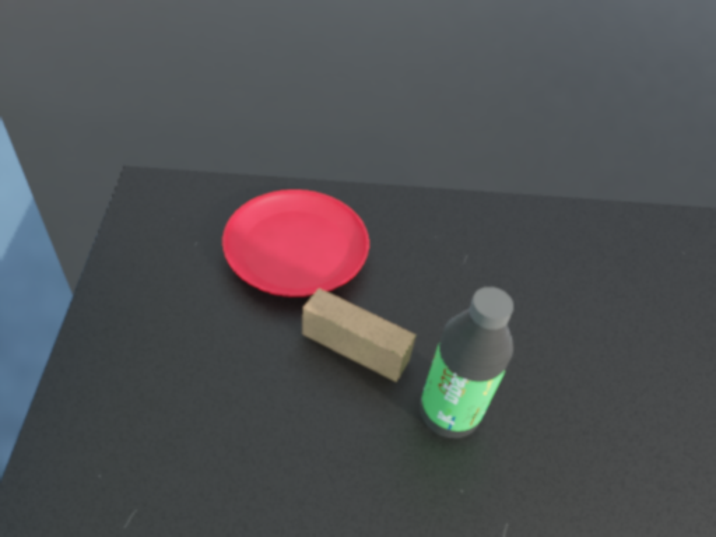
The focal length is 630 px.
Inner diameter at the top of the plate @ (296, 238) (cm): 15.4 cm
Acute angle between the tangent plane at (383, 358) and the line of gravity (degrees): 0 degrees
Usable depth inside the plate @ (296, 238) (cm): 1.5 cm
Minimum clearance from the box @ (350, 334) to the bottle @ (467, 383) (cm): 2.8 cm
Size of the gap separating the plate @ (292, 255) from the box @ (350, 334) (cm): 1.3 cm
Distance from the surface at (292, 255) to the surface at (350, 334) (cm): 14.4 cm
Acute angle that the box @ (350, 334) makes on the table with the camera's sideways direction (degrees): 28 degrees
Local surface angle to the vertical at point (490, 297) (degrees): 90 degrees
